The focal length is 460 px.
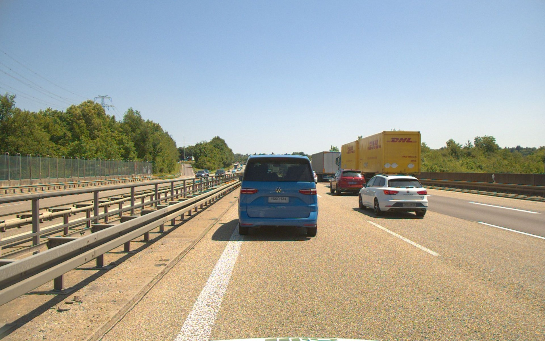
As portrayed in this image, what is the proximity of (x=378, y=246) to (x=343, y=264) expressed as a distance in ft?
7.17

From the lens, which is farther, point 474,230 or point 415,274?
point 474,230

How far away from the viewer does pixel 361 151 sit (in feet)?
121

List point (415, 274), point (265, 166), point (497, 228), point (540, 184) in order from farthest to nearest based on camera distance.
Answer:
point (540, 184) > point (497, 228) > point (265, 166) > point (415, 274)

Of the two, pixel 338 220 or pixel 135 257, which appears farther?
pixel 338 220

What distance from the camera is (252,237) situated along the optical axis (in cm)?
1047

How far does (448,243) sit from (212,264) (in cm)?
538

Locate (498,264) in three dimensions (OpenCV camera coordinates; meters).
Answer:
(3.78, 1.57, 7.82)

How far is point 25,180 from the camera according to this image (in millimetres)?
45884

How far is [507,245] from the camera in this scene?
32.4 ft

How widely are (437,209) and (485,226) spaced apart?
216 inches

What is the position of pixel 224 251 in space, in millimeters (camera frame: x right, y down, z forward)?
(-1002, 1520, 8778)

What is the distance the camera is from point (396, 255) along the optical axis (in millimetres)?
8535

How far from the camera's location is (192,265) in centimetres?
742

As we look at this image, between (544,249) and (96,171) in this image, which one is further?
(96,171)

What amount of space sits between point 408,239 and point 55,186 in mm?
47280

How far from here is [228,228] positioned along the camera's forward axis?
39.6 feet

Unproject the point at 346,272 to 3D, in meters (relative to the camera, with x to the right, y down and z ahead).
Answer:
(1.06, 1.53, 7.00)

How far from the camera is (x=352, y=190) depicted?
28943mm

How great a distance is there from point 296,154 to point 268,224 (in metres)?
1.71

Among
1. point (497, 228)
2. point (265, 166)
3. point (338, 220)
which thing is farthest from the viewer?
point (338, 220)

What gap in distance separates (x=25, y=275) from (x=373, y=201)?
14355mm

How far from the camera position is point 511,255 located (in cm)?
865
